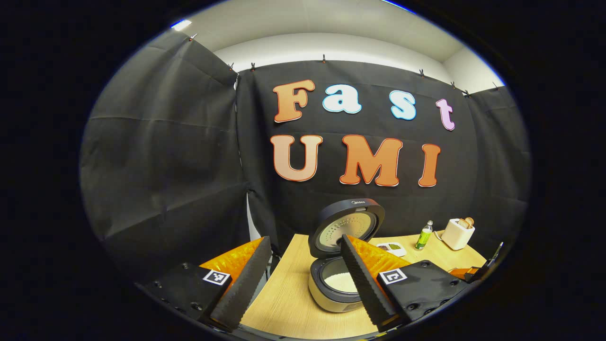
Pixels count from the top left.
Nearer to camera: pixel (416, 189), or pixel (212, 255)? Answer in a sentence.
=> That would be pixel (212, 255).
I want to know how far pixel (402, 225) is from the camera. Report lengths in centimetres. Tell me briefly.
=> Approximately 80.9 cm.
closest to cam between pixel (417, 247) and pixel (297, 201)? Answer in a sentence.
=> It looks like pixel (417, 247) is nearer.
